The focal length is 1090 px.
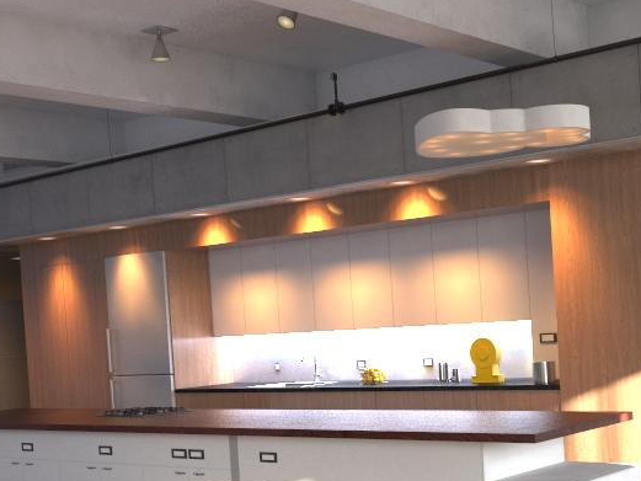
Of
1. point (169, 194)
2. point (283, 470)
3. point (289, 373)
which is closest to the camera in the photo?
point (283, 470)

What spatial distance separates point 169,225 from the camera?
11133mm

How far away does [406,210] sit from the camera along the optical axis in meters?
9.09

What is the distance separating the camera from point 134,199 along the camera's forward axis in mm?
10717

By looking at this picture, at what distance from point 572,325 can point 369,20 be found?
2.74 meters

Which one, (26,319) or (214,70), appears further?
(26,319)

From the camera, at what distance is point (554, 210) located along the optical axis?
8115 mm

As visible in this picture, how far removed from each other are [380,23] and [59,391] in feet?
23.0

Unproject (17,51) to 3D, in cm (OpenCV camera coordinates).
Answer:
(-216, -134, 826)

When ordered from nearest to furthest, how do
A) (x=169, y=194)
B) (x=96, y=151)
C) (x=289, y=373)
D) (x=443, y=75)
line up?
(x=443, y=75)
(x=169, y=194)
(x=289, y=373)
(x=96, y=151)

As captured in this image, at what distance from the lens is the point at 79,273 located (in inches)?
478

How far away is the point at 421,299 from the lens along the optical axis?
9648 millimetres

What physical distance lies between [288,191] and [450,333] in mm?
1936

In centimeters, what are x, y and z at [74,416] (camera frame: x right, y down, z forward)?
(-206, 148, 929)

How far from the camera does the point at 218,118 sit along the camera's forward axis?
32.4 ft

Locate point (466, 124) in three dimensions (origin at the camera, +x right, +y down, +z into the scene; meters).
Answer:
(0.83, -0.65, 6.22)

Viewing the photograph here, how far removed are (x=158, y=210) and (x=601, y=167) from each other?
14.5 ft

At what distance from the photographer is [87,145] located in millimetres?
12141

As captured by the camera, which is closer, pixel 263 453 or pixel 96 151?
pixel 263 453

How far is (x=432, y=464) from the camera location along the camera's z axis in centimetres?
623

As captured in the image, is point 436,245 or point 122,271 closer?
point 436,245

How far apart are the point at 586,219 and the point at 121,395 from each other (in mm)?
5714

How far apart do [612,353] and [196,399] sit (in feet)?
15.2
